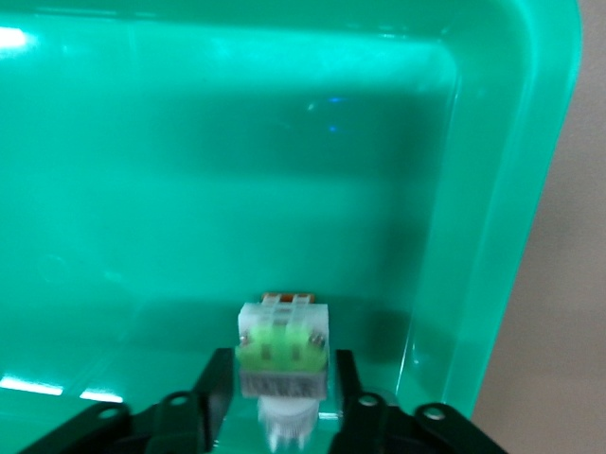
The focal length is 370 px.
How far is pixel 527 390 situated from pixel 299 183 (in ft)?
0.489

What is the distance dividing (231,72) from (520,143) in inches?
3.94

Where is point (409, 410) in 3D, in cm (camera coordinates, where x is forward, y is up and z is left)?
(17.4, -8.5, -4.9)

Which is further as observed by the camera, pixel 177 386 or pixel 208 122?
pixel 177 386

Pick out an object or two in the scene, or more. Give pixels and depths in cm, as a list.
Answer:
- light green block (281, 349): 14.4 cm

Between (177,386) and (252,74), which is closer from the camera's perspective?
(252,74)

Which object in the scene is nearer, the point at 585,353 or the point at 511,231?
the point at 511,231

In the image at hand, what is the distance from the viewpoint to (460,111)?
0.130m

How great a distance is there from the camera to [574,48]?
0.097 meters

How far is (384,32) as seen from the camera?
12.3cm

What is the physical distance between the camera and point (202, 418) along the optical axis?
0.118 m

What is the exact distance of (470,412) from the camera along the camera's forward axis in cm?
14.7

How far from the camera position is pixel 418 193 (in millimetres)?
145

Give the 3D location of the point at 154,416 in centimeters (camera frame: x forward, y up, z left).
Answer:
(10.8, -5.5, 4.5)

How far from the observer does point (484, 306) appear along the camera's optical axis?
13.1 centimetres

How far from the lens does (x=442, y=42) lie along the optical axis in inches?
4.80

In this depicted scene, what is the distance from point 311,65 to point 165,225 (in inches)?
3.58

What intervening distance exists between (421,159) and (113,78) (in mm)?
122
